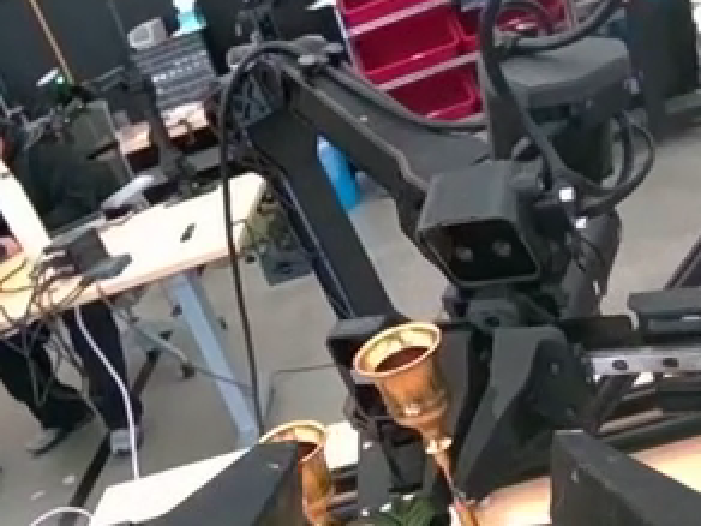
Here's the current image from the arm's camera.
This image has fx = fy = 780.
Need to know the nearer one: the surface at (181, 517) or the surface at (462, 255). Answer: surface at (181, 517)
How far off is the surface at (591, 459) from whoever took this picture in cm? Number only. Answer: 9.0
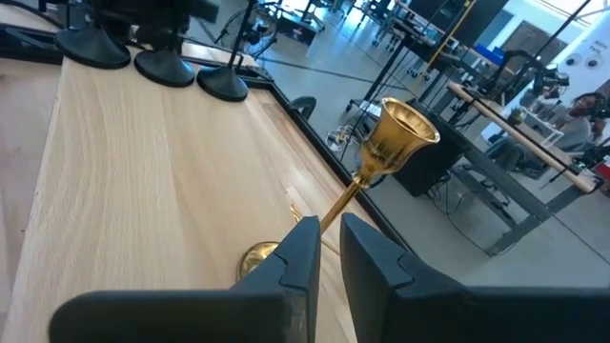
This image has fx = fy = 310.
Need to know the nearer one: the surface at (84, 259) or the surface at (290, 191). Answer: surface at (84, 259)
How far off is the surface at (19, 225) from whoever took this picture in cm? Number only. Answer: 31.7
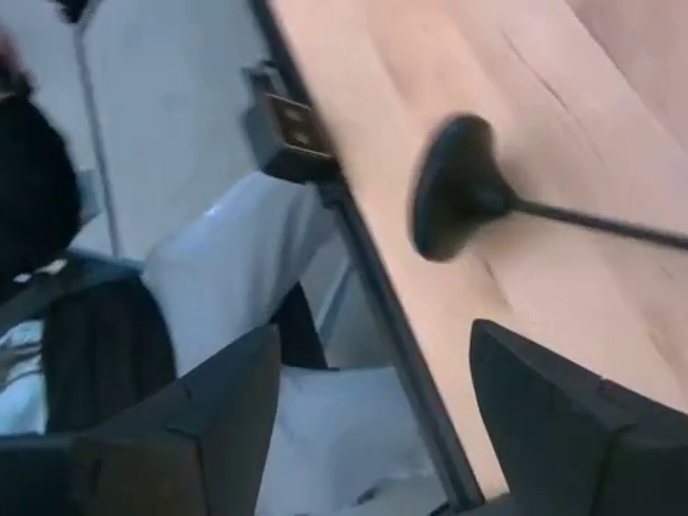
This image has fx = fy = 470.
Need to know the nearer one: the surface at (250, 195) or the surface at (664, 214). Answer: surface at (664, 214)
How far off is the surface at (164, 363) from whoever took this picture in cm? Number only. Answer: 59.7
